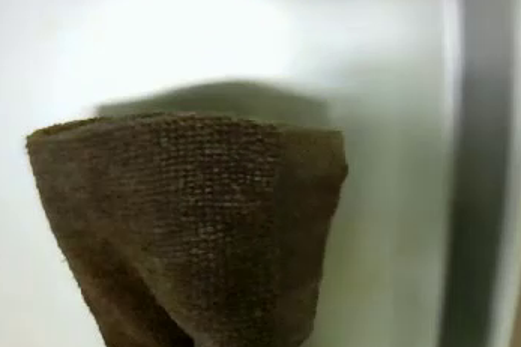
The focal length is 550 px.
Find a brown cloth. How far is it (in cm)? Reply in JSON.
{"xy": [189, 221], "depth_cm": 10.9}
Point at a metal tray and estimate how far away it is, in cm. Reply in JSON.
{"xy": [12, 0], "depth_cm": 15.3}
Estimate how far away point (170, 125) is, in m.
0.107
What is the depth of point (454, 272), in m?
0.166
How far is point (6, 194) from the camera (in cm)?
17.9
